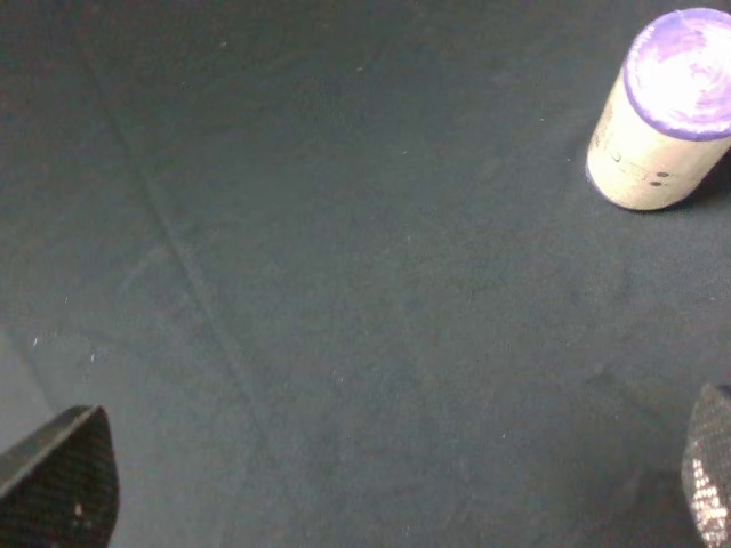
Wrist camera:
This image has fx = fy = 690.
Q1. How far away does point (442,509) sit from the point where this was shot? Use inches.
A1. Roughly 15.1 in.

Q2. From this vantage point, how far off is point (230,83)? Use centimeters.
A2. Roughly 46.2 cm.

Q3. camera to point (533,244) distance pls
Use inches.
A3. Roughly 16.2 in.

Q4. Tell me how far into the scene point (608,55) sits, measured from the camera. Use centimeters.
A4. Roughly 43.4 cm.

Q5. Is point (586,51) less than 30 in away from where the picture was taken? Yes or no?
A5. Yes.

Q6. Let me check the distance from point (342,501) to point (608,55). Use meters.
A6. Roughly 0.312 m.

